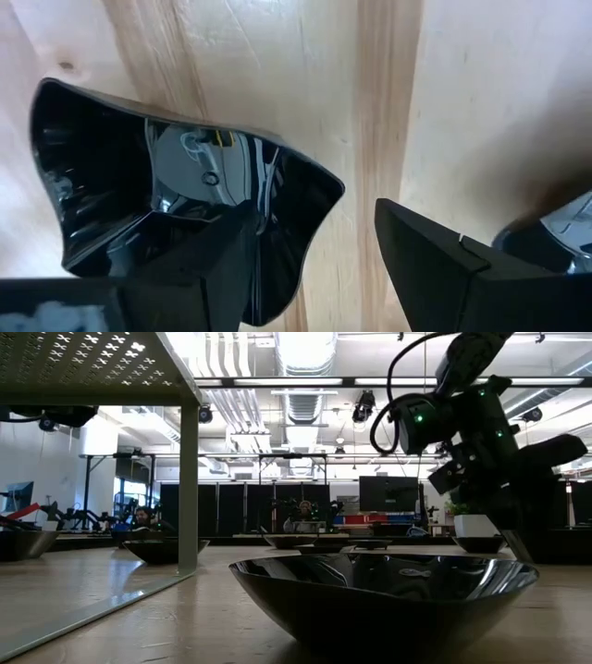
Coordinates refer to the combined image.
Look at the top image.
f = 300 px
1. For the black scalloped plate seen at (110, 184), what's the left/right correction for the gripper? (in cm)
left: 8.1 cm
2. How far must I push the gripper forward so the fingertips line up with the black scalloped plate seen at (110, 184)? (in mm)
approx. 8 mm
